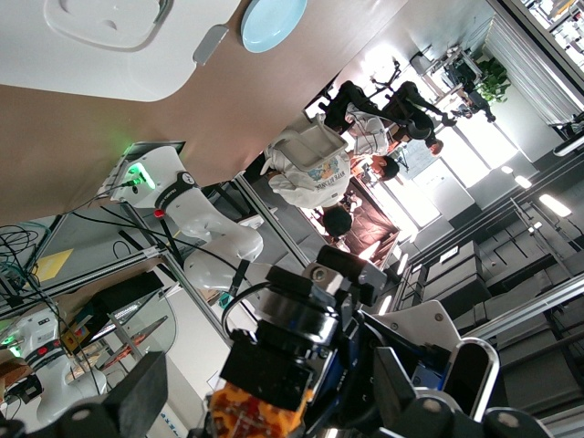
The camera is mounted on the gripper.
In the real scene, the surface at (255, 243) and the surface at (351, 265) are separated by 76.9 cm, point to point.
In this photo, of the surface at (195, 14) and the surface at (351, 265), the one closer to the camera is the surface at (351, 265).
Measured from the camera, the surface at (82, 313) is 167.7 cm away.
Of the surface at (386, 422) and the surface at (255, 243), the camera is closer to the surface at (386, 422).
